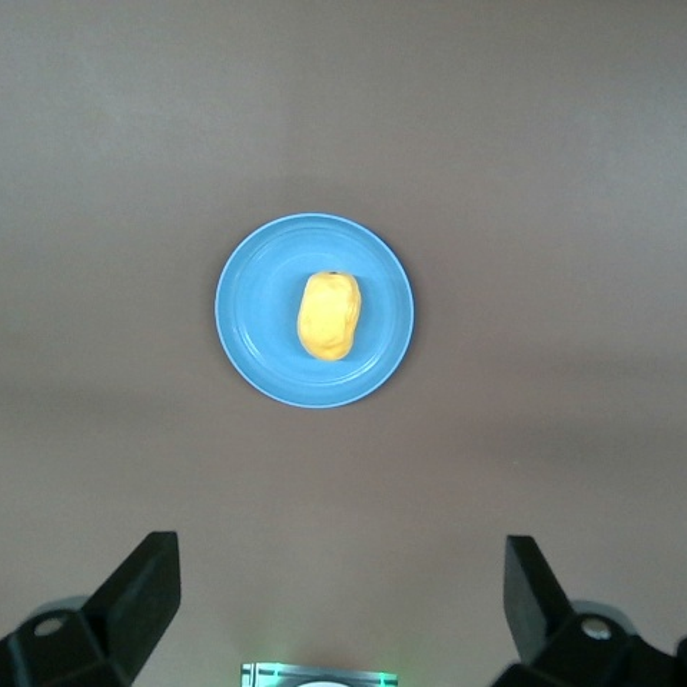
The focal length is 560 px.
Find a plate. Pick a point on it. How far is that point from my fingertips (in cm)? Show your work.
Where the fingertips would meet: pixel (347, 547), depth ≈ 16.4 cm
Plate: pixel (268, 271), depth ≈ 56.5 cm
Forward = object depth − fingertip depth = 56.5 − 16.4 = 40.1 cm
Right of the fingertips ≈ -10.7 cm
Down from the fingertips ≈ -13.6 cm
Total distance = √(forward² + right² + down²) = √(40.1² + (-10.7)² + (-13.6)²) = 43.7 cm
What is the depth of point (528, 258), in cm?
56.8
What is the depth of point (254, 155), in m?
0.542
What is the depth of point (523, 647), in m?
0.127
